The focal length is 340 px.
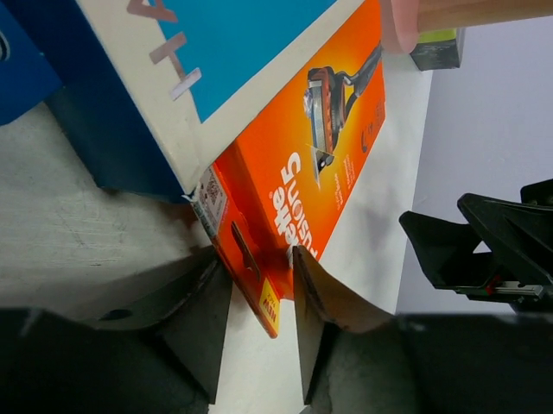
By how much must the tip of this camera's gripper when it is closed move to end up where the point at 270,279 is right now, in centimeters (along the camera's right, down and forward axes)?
(0.3, 1.5, 0.8)

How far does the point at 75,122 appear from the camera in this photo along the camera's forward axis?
0.077m

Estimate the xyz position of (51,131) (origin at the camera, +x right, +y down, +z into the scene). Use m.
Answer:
(-0.056, -0.020, 0.085)

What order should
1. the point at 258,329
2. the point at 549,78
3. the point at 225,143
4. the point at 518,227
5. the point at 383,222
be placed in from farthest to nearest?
the point at 549,78 → the point at 383,222 → the point at 518,227 → the point at 258,329 → the point at 225,143

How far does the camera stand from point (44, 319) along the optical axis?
0.111 ft

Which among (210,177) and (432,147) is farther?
(432,147)

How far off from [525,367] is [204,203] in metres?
0.088

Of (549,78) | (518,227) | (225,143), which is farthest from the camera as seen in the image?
(549,78)

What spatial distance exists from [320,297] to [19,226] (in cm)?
7.6

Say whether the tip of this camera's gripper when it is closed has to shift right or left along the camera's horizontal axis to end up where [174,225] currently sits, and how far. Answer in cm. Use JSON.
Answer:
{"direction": "left", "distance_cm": 3.2}

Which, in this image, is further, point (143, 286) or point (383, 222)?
point (383, 222)

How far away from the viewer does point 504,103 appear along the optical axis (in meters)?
0.626

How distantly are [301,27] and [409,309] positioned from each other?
2.153 feet

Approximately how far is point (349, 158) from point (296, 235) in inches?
2.92

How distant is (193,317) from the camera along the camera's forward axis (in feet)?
0.261

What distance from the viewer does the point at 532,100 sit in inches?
23.83

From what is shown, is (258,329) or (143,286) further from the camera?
(258,329)

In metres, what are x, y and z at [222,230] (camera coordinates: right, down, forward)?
(-0.018, 0.007, 0.116)

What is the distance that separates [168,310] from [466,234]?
1.088 ft

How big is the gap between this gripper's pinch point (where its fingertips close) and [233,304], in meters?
0.036

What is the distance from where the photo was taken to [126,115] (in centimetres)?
6.9

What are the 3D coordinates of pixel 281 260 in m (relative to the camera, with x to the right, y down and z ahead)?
(0.003, 0.022, 0.149)

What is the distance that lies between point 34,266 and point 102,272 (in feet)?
0.064

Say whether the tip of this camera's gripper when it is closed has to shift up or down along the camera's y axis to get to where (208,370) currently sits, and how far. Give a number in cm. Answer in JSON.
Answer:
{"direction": "down", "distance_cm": 2.8}

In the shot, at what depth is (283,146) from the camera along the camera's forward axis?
137mm

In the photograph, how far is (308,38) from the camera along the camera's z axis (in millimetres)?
126

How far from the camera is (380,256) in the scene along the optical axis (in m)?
0.442
